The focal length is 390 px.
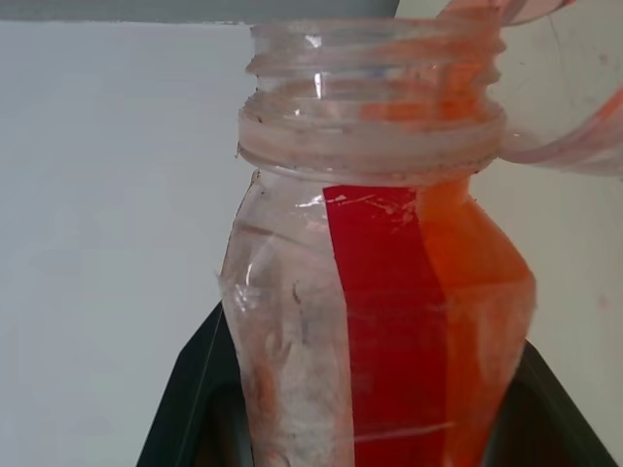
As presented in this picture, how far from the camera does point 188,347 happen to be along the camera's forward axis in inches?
2.78

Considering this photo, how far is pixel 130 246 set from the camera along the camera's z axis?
0.534m

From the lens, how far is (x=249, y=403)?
66 mm

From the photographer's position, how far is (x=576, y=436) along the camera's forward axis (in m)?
0.060

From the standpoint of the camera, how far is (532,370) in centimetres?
7.0

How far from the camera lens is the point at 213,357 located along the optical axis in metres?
0.066

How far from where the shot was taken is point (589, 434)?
6.1cm
